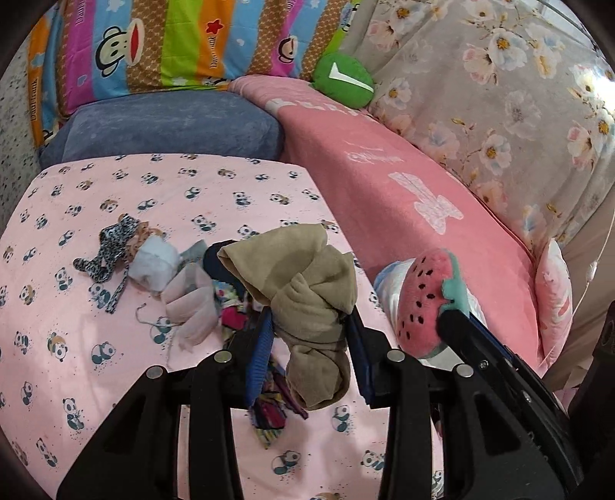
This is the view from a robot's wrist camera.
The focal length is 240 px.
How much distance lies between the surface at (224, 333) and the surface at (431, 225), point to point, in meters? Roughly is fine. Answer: 0.48
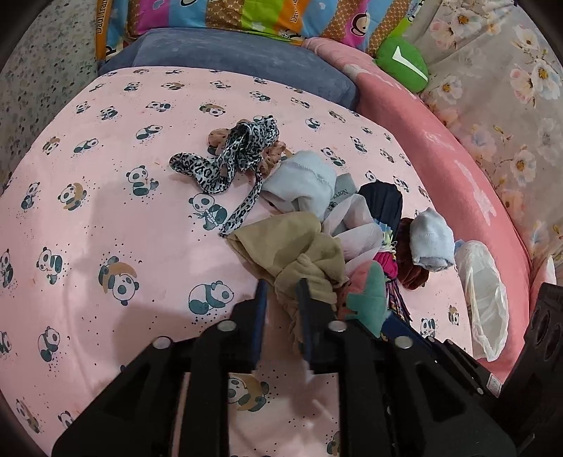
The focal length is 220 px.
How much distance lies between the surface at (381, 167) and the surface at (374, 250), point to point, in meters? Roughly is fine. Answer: 0.22
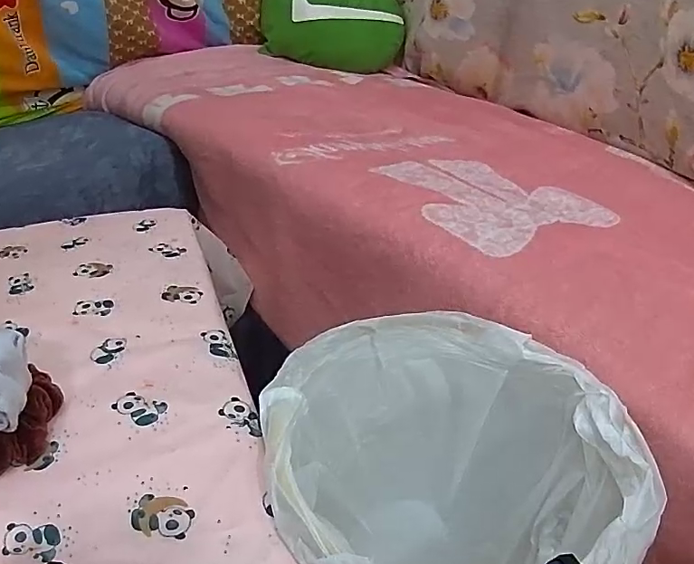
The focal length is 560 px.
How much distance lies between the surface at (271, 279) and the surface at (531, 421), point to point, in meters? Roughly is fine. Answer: 0.40
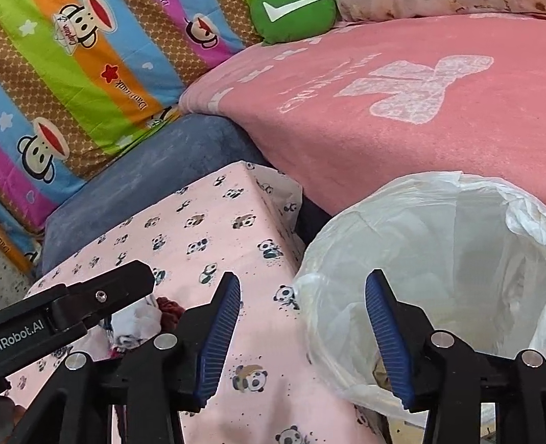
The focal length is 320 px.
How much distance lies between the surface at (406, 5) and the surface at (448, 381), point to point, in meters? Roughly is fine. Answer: 1.15
